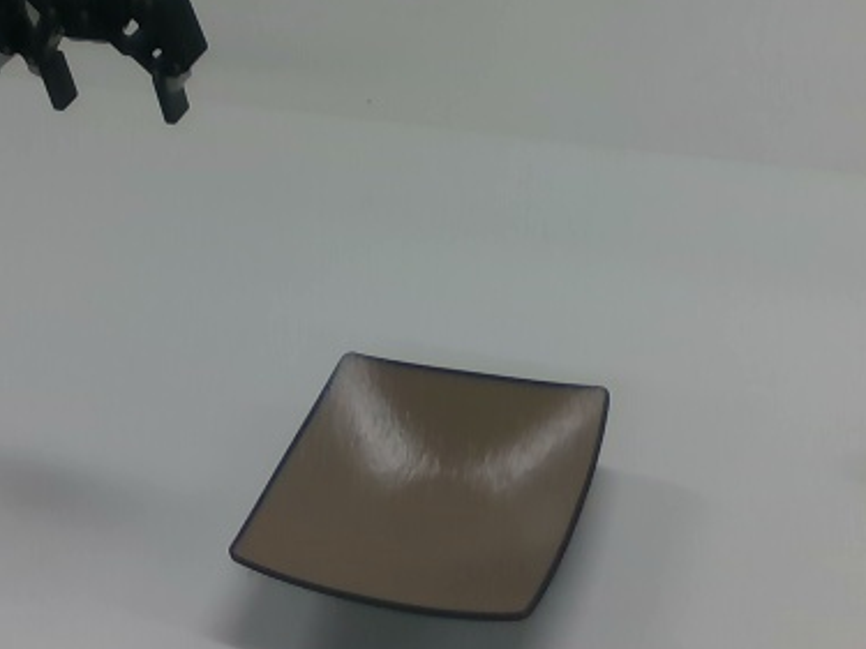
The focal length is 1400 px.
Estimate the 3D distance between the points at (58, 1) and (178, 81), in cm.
9.2
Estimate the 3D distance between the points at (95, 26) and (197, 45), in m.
0.065
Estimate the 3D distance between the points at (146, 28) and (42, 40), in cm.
7.3
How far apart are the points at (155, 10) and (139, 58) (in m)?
0.045
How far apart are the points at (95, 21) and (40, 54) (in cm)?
7.1
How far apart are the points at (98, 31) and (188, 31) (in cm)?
5.7
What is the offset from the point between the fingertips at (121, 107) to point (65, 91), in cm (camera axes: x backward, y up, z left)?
-1.5, 1.2, 4.0
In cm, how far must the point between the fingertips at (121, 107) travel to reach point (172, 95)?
5.6
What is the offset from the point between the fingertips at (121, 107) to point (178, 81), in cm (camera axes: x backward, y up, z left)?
3.9, 1.4, -4.3
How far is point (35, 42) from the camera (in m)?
0.919
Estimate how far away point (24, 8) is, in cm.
94.0
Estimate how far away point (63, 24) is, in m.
0.905
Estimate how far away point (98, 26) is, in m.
0.883
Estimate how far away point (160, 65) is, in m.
0.890
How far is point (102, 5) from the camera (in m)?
0.879
